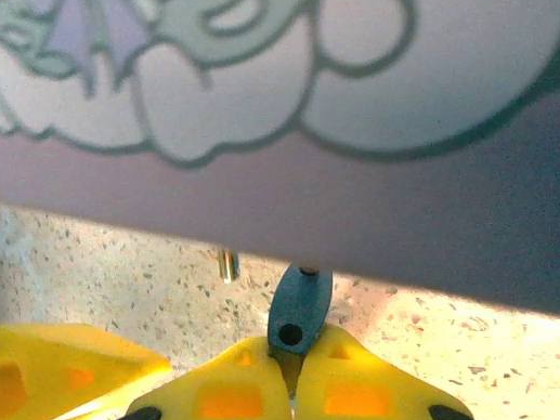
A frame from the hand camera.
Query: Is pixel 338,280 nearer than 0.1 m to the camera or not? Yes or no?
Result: No
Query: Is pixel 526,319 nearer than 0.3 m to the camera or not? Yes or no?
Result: Yes
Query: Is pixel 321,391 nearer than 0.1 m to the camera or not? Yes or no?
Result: Yes
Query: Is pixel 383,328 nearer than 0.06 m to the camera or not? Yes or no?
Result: No
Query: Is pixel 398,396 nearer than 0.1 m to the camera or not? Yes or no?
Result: Yes
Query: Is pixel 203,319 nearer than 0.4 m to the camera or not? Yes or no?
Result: Yes
